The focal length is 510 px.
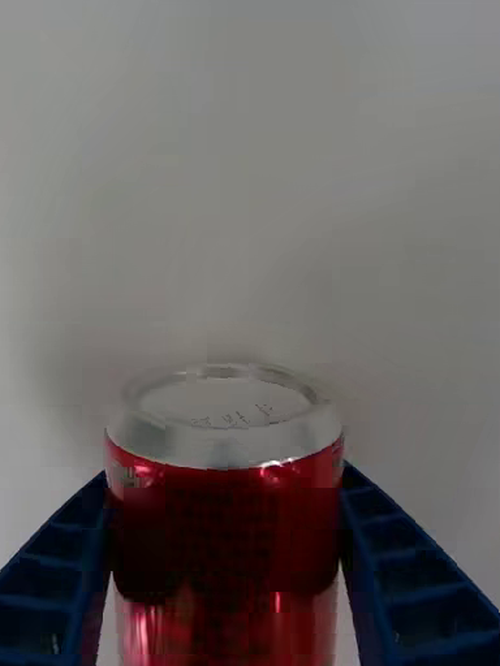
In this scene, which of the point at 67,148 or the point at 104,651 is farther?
the point at 104,651

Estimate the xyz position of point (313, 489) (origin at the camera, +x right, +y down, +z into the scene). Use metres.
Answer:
(0.013, 0.032, 0.105)

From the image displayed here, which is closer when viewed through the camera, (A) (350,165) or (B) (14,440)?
(A) (350,165)

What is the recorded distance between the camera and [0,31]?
4.97 inches

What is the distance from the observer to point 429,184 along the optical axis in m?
0.125

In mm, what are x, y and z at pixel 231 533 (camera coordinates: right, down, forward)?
(-4, 38, 97)

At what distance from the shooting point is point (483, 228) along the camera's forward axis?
12.6 centimetres

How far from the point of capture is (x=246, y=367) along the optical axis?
138 millimetres

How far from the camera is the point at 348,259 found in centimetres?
13.0

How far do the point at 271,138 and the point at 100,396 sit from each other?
8.4 cm

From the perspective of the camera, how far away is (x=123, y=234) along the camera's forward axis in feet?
0.441

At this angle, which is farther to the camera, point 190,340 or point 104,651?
point 104,651

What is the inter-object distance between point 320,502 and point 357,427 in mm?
37

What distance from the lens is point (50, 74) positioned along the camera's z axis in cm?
12.7

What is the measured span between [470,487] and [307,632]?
61mm

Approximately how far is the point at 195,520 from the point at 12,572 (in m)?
0.041

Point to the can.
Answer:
(222, 554)

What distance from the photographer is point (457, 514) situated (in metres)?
0.142
